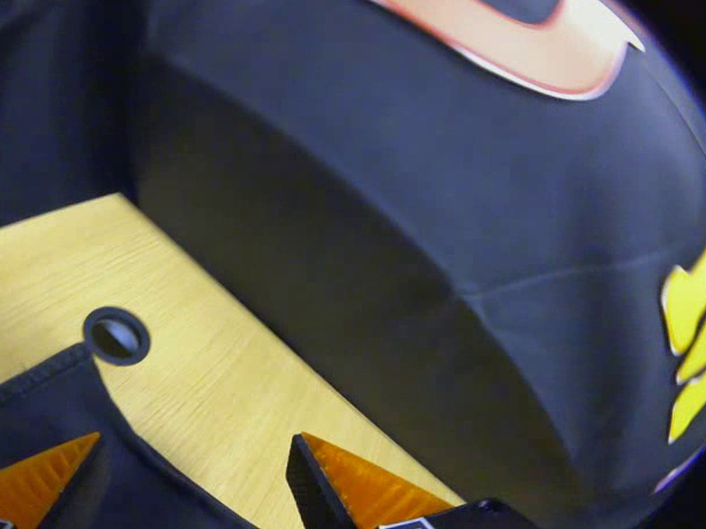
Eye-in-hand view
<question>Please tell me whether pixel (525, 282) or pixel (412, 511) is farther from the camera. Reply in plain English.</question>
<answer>Pixel (525, 282), it's more distant.</answer>
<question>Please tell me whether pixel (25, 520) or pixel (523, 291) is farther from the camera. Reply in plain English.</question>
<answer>Pixel (523, 291), it's more distant.</answer>
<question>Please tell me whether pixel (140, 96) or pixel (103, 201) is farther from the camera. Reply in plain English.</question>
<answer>Pixel (103, 201), it's more distant.</answer>
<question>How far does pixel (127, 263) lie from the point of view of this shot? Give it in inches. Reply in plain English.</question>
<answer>It's about 12.2 inches away.</answer>
